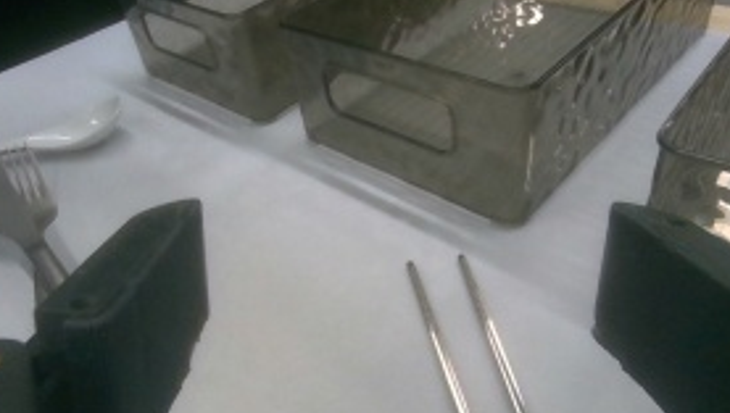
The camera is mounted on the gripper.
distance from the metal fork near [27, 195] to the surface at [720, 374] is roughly 37.2 cm
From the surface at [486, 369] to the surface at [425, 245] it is 7.1 cm.
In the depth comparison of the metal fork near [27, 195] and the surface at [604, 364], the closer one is the surface at [604, 364].
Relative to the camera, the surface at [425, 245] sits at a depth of 27.5 cm.
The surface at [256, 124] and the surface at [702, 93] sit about 25.4 cm from each other.
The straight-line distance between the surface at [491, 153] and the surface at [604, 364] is 9.7 cm.
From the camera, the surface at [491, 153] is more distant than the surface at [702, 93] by 3.6 cm.
